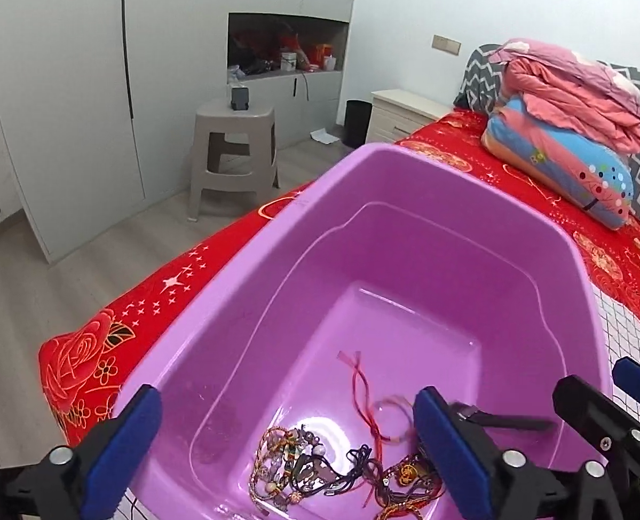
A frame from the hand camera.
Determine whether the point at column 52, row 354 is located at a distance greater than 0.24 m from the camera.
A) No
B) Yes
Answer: B
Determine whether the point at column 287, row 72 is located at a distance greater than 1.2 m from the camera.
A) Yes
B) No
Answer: A
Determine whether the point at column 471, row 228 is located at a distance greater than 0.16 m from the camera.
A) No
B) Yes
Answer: B
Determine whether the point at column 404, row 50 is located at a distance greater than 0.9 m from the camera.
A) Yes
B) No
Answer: A
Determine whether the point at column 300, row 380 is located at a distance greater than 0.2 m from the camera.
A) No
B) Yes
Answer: B
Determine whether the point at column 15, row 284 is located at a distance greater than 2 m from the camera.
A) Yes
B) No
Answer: B
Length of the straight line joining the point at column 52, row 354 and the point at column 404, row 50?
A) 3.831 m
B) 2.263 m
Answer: B
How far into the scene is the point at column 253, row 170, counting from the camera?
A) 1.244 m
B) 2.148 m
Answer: A
